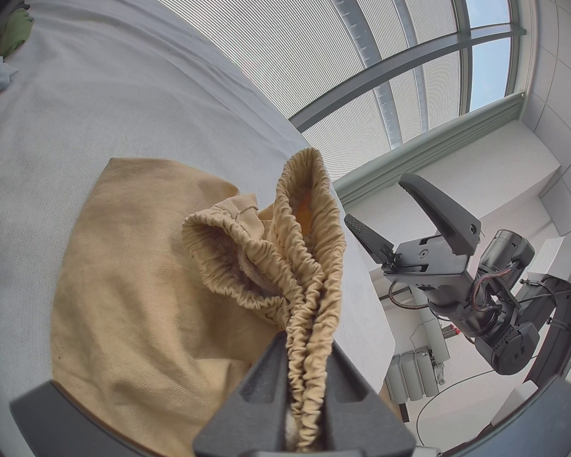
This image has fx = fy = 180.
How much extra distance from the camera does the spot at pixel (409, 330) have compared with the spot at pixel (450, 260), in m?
Approximately 1.64 m

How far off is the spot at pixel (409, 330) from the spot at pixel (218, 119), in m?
Approximately 2.63 m

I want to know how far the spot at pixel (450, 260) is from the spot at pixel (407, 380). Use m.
Approximately 2.35 m

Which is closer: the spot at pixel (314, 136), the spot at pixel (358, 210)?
The spot at pixel (314, 136)

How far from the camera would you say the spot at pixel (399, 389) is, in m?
Approximately 1.32 m

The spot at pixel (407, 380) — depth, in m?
Approximately 1.34 m

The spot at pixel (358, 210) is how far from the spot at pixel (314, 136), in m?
Approximately 0.96 m

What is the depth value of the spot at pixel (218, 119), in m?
Approximately 0.35 m

